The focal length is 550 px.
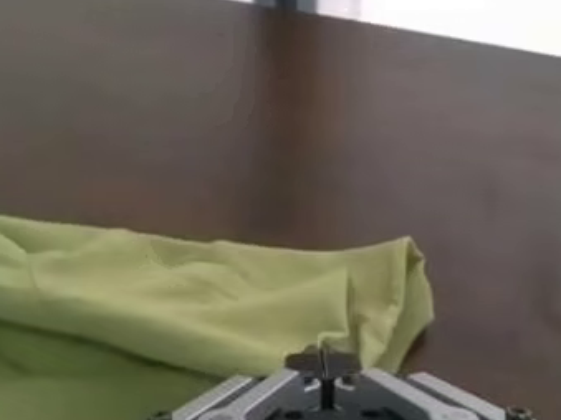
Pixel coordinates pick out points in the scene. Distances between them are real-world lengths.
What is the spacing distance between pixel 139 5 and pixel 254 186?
36.9 centimetres

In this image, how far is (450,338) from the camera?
0.959ft

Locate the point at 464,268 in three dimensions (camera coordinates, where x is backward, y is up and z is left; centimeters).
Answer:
(-33.0, -3.6, -11.3)

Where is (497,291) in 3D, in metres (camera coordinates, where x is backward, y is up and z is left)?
(-0.316, -0.048, -0.128)

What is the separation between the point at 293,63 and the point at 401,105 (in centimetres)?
12.1

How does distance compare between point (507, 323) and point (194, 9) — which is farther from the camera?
point (194, 9)

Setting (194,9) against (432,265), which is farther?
(194,9)

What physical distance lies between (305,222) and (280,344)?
0.340 ft

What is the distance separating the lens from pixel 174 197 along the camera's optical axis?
1.248 ft

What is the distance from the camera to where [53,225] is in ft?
1.138

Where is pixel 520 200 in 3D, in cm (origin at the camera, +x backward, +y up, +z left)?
(-37.7, 0.6, -16.8)

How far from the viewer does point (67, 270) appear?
31.5 cm

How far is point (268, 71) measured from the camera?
0.519m

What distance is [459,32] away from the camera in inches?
29.27

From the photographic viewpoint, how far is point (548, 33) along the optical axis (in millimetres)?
702

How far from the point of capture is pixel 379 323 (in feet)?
0.951

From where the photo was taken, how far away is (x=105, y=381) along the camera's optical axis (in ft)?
0.896

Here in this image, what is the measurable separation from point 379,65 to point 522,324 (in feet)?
1.019

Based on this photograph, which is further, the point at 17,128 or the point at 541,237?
the point at 17,128

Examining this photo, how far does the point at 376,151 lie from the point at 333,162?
0.123 ft

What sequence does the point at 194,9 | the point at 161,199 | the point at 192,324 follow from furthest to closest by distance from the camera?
the point at 194,9 → the point at 161,199 → the point at 192,324

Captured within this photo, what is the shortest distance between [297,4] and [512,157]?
0.481 meters

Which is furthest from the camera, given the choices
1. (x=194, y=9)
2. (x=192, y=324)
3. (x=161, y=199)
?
(x=194, y=9)
